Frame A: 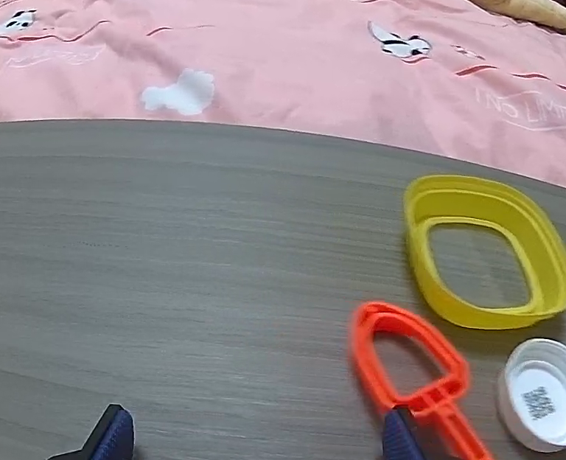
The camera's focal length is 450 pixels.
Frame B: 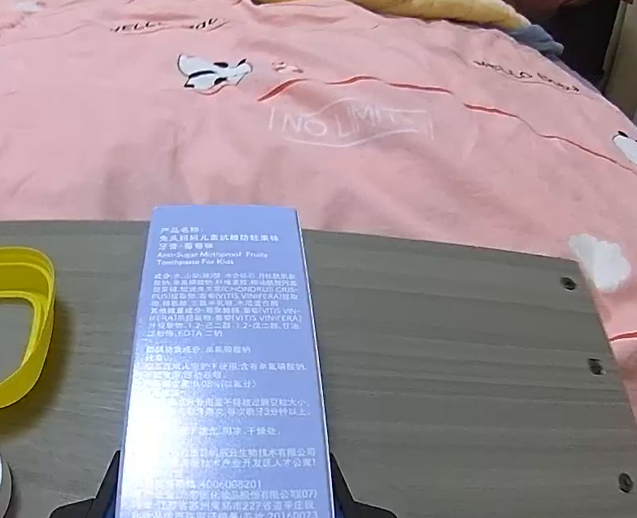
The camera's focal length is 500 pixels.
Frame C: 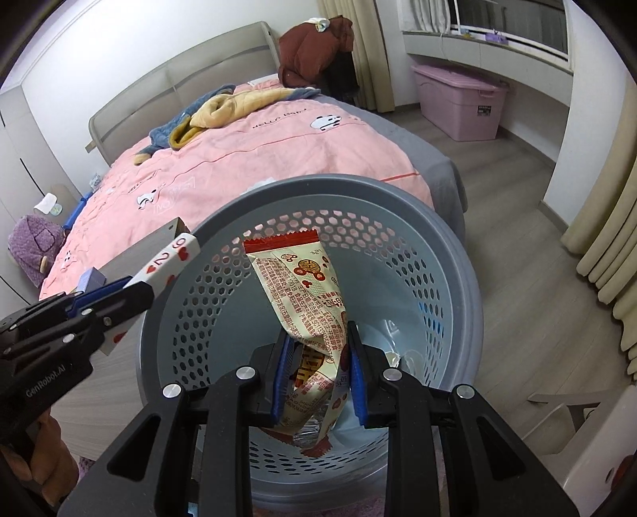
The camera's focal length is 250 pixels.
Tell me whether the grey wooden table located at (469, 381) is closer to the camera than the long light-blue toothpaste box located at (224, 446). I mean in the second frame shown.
no
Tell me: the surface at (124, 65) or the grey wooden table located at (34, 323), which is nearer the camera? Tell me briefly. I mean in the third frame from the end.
It looks like the grey wooden table located at (34, 323) is nearer.
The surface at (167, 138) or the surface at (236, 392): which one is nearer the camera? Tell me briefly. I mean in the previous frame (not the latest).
It looks like the surface at (236, 392) is nearer.
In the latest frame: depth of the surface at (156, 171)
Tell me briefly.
Somewhere near 69.3 cm.
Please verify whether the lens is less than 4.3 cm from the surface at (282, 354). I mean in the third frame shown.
no
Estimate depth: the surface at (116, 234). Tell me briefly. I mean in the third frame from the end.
The depth is 17.3 cm.
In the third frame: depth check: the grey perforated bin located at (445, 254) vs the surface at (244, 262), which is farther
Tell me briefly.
The surface at (244, 262), by depth.
